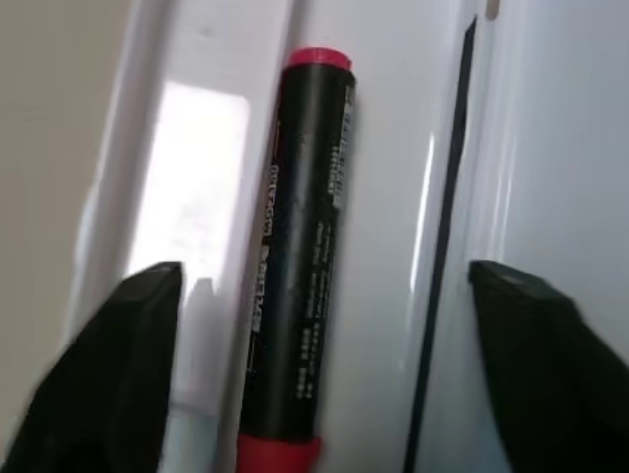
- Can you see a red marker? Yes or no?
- yes
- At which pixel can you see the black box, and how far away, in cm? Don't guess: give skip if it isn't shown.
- skip
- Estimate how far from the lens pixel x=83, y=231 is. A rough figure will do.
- 15 cm
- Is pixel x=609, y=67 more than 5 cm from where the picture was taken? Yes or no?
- yes
